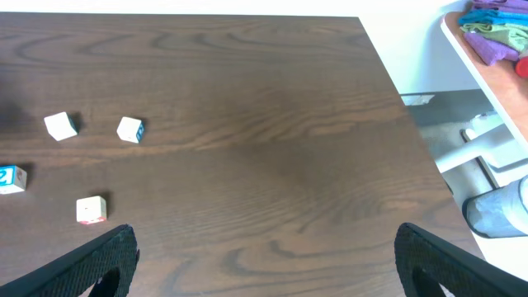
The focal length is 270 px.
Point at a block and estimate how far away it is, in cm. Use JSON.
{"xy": [61, 129], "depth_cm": 41.9}
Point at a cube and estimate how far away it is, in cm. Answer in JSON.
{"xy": [130, 129], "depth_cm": 44.1}
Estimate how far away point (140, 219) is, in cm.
41.3
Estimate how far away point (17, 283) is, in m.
0.06
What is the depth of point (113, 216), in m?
0.41
